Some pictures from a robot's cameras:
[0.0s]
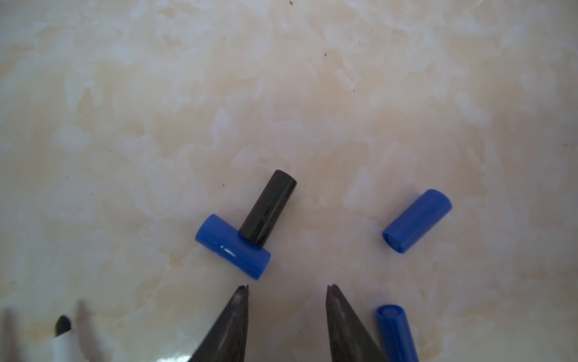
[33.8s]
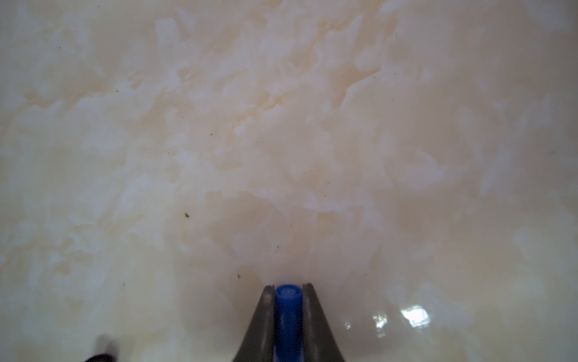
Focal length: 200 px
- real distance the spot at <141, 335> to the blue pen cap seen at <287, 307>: 8.3 centimeters
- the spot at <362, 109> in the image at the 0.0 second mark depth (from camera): 12.0 centimeters
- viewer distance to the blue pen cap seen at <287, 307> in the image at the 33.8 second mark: 8.2 centimeters
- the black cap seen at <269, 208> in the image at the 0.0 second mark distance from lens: 9.7 centimeters
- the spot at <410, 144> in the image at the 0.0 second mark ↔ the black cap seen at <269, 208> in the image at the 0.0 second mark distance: 9.0 centimeters
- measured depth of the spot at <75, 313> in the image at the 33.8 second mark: 10.8 centimeters
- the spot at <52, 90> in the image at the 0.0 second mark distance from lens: 10.9 centimeters
